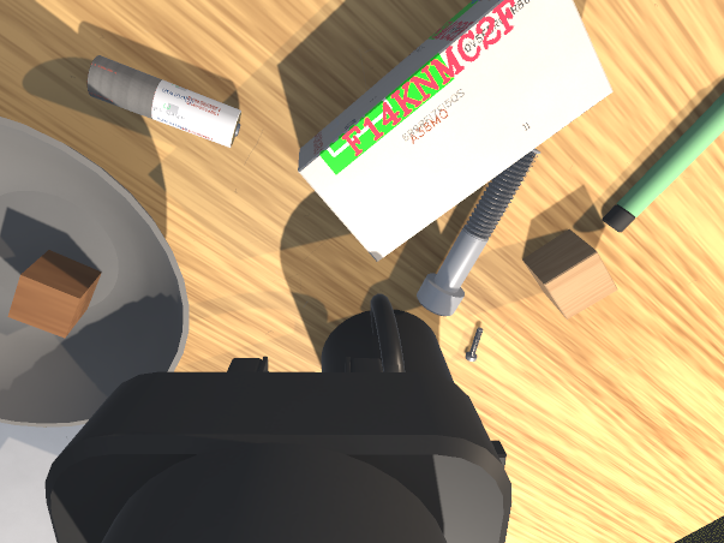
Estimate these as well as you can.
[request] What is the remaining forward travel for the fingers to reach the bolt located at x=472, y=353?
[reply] Roughly 13.8cm
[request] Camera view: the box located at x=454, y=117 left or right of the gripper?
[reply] Right
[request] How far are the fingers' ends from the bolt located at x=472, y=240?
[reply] Roughly 13.6cm
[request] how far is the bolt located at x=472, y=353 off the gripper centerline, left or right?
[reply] Right by 10.1cm
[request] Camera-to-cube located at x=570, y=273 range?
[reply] Roughly 24.8cm
